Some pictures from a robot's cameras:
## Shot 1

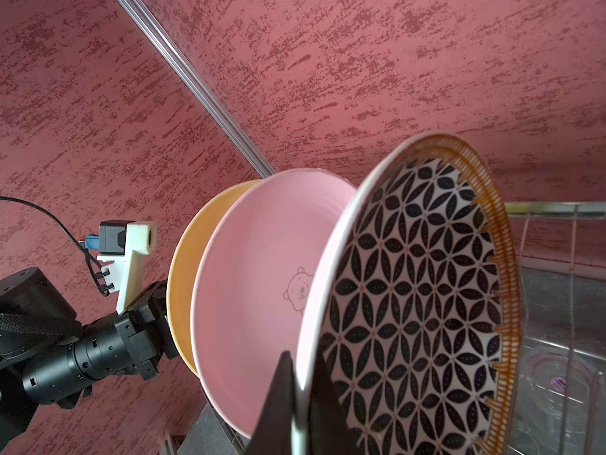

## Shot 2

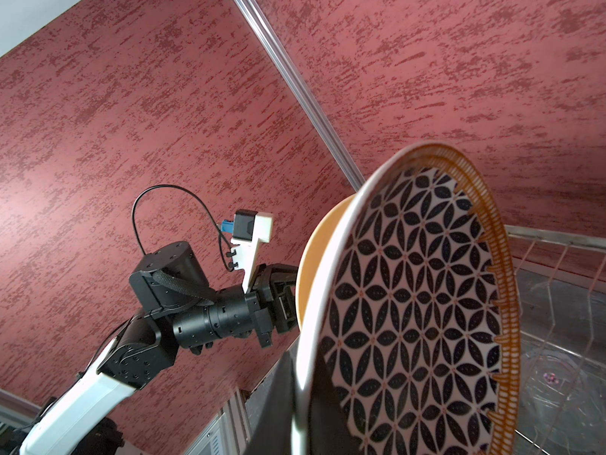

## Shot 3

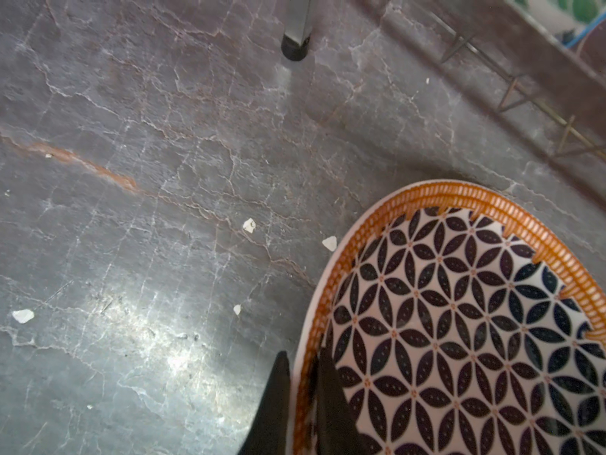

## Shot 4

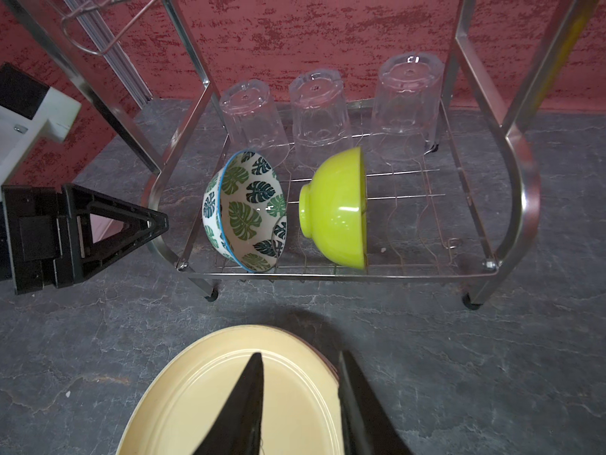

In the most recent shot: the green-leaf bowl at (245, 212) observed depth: 30.2cm
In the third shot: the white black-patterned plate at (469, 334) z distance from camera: 14.7cm
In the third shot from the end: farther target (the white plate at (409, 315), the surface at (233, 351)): The surface at (233, 351)
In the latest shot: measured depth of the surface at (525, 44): 36.9cm
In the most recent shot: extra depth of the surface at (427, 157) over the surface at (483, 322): 12.8cm
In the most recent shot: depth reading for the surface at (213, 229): 23.1cm
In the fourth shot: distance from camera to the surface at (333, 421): 21.9cm
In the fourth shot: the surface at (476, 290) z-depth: 25.6cm
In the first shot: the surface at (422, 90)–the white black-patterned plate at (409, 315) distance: 33.3cm
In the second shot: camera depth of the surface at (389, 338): 13.4cm
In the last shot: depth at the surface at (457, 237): 32.5cm
